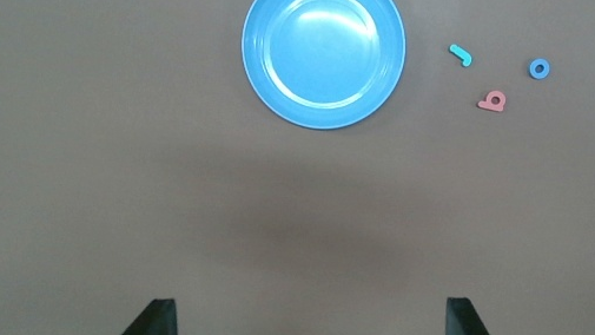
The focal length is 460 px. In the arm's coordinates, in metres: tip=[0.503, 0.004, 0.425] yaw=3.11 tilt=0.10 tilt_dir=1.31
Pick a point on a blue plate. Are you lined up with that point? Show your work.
Blue plate: at (323, 41)
Going straight down, the gripper lands at: (341, 122)
Gap right in the picture ≈ -0.021 m
Gap up in the picture ≈ 0.099 m
Picture right, in the arm's axes = (cos(yaw), sin(yaw)) = (cos(3.11), sin(3.11)) = (-1.000, 0.032)
Picture up, in the arm's axes = (-sin(yaw), cos(yaw)) = (-0.032, -1.000)
Move = gap right × picture right + gap up × picture up = -0.021 × (-1.000, 0.032) + 0.099 × (-0.032, -1.000) = (0.018, -0.100) m
Target = tip + move = (0.503, 0.004) + (0.018, -0.100) = (0.521, -0.096) m
Distance to move = √(0.018² + (-0.100)²) = 0.102 m
Lined up (within 0.02 m)? 0.102 ≥ 0.02, so no
